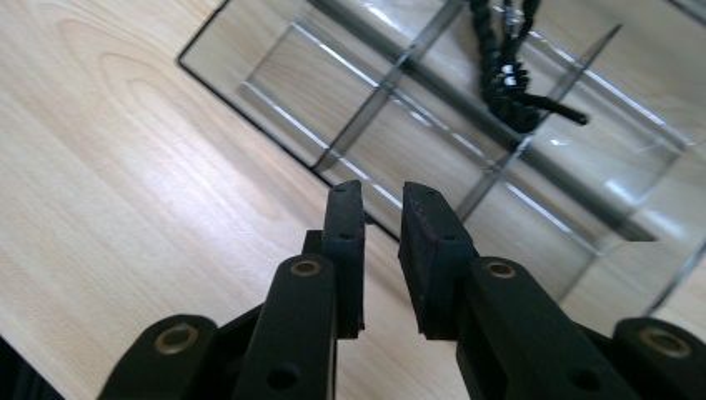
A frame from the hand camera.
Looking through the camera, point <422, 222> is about 0.086 m away.
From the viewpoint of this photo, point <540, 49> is 0.167 m away.
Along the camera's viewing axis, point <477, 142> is 0.167 m out.
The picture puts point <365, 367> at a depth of 0.165 m.
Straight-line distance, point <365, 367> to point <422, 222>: 0.107 m.
